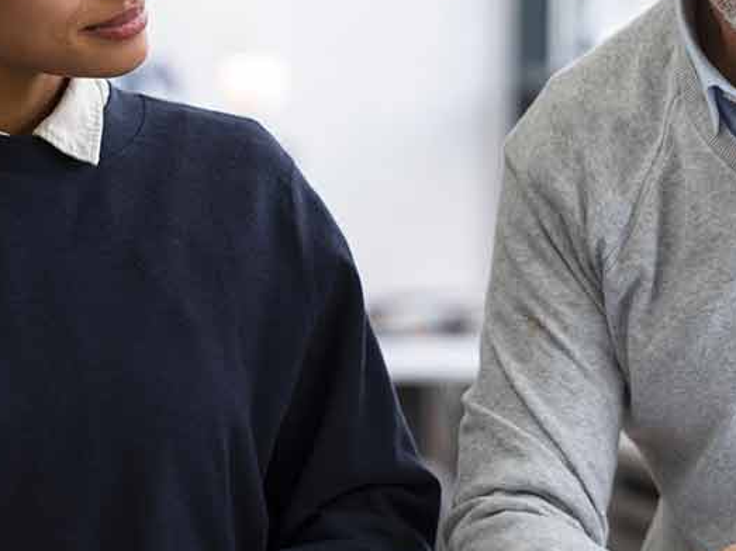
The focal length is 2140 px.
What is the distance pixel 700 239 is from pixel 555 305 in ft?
0.44

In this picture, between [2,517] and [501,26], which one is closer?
[2,517]

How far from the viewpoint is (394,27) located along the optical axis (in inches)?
295

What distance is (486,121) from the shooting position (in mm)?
7580

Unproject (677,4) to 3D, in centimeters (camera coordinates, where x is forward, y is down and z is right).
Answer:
(198, -25, 28)

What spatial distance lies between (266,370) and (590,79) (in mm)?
442

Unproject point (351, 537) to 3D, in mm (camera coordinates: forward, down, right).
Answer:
(1739, 212, -14)

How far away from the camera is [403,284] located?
7559mm

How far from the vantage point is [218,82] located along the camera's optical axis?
7009 millimetres

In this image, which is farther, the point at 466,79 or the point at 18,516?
the point at 466,79

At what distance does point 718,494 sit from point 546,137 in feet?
1.15

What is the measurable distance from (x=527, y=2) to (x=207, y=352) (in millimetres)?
5860

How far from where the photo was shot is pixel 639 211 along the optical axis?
6.21ft

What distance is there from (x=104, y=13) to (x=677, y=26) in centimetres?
55

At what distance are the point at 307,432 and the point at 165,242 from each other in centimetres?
20

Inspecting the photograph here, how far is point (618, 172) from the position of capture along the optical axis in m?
1.91

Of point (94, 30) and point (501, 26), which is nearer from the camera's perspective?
point (94, 30)

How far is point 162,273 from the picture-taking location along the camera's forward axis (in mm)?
1762

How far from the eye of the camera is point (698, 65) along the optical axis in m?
1.93

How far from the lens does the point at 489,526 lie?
68.3 inches

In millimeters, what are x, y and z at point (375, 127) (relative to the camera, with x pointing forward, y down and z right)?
(7504, -518, 23)
